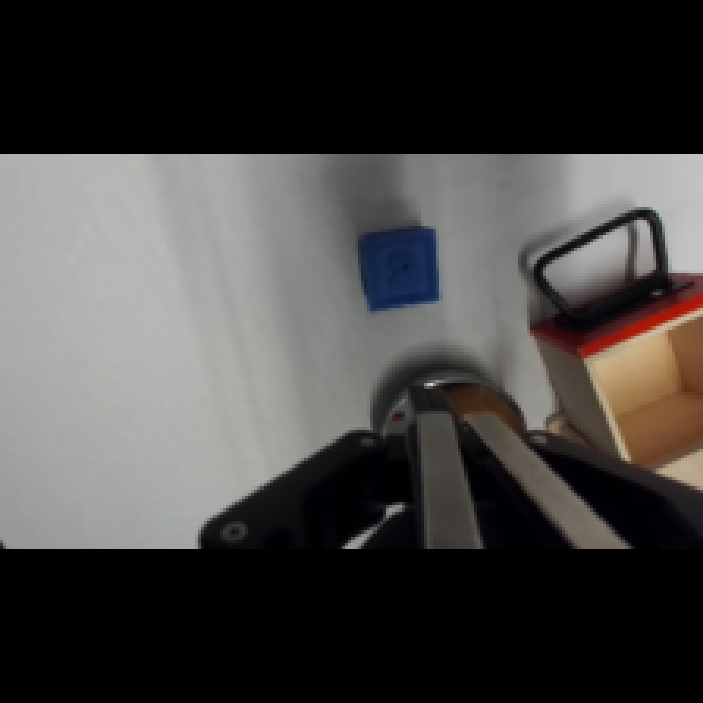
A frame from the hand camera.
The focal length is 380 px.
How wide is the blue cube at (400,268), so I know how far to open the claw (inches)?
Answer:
Approximately 2.2 in
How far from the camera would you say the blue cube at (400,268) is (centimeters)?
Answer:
Approximately 28.6 cm
